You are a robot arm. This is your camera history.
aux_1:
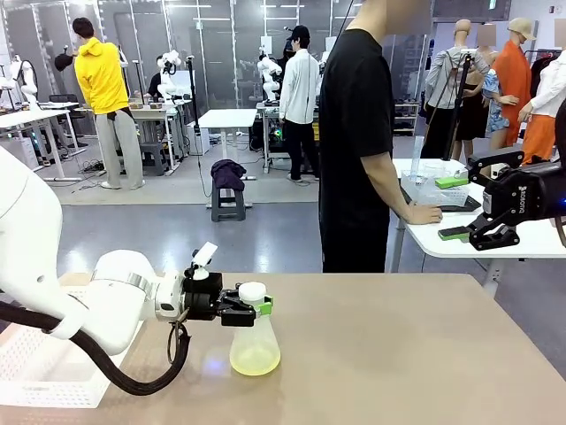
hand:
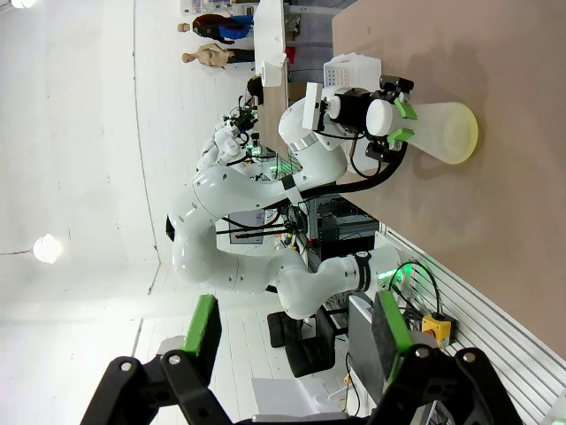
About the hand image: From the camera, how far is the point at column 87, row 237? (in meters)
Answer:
4.89 metres
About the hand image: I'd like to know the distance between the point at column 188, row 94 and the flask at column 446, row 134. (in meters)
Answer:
4.55 metres
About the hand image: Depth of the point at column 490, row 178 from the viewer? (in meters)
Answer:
0.42 metres
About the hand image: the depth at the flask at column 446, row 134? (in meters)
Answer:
0.44 metres
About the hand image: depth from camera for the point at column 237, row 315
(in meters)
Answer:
4.15 metres
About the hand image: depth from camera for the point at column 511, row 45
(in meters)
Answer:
0.32 metres
